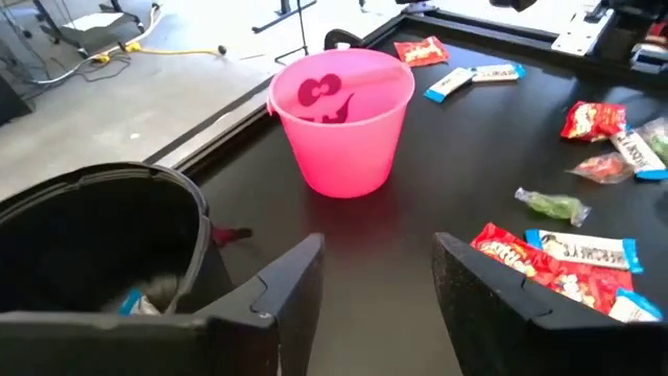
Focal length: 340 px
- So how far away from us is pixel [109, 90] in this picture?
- 228.8 cm from the camera.
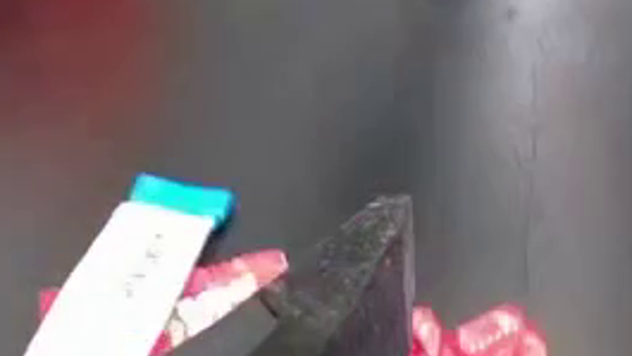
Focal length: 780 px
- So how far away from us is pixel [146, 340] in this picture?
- 24.8 cm from the camera.
